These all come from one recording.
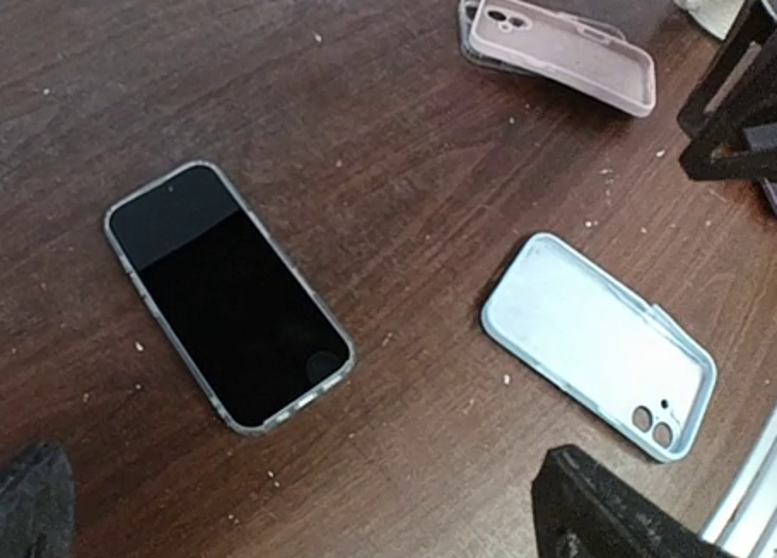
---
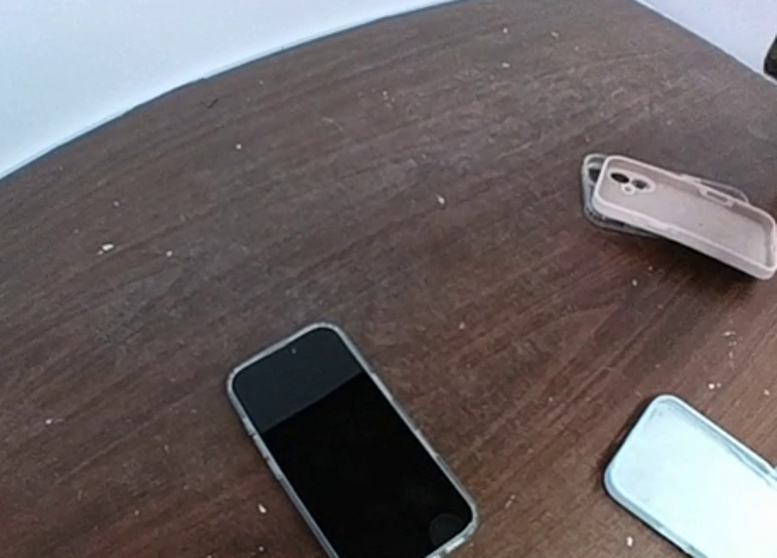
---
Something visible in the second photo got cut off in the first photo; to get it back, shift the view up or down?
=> up
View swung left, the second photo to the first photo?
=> no
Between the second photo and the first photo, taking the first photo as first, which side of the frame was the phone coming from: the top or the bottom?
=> the top
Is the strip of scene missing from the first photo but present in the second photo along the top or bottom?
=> top
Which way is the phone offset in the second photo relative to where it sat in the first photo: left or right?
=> right
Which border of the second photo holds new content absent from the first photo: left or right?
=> left
